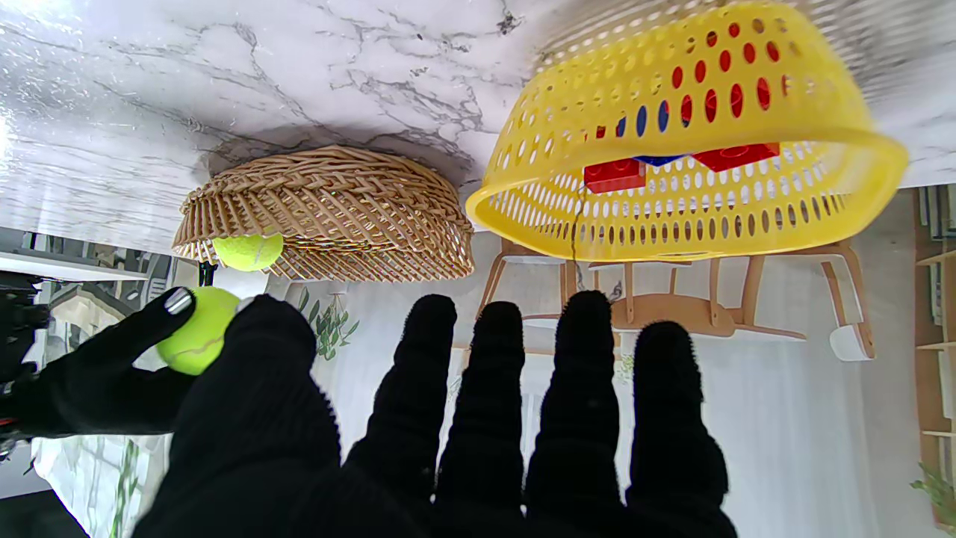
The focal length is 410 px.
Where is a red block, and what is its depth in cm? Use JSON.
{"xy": [618, 174], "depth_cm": 23.4}
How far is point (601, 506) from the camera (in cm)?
9.0
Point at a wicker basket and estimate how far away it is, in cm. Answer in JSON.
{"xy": [360, 208], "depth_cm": 27.2}
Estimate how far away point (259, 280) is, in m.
1.173
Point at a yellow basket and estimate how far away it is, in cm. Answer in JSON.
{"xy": [788, 202], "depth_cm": 22.4}
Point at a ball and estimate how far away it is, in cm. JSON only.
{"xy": [190, 348], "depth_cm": 27.3}
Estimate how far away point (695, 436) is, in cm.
10.3
